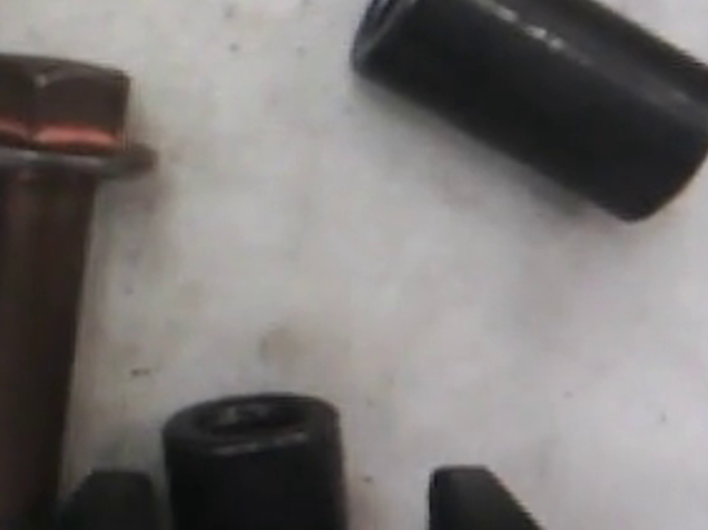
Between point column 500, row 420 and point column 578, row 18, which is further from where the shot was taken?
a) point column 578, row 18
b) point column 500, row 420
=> b)
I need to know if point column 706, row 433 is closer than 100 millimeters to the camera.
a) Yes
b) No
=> b)
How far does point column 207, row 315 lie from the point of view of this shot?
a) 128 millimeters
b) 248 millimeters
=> a)
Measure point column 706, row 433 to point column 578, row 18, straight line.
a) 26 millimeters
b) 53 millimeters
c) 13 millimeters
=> b)
